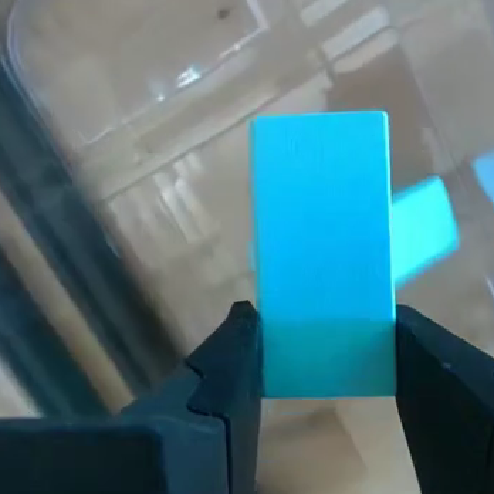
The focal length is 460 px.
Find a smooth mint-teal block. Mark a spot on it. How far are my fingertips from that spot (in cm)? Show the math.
Where the fingertips would meet: at (325, 332), depth ~ 11.0 cm
Smooth mint-teal block: at (318, 152), depth ~ 9.3 cm
Forward = object depth - fingertip depth = 9.3 - 11.0 = -1.7 cm
Right of the fingertips ~ -0.3 cm
Down from the fingertips ~ -3.9 cm
Distance = sqrt(forward**2 + right**2 + down**2) = sqrt((-1.7)**2 + (-0.3)**2 + (-3.9)**2) = 4.3 cm
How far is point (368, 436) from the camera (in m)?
0.222
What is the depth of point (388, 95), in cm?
17.9
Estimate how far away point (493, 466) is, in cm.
6.0
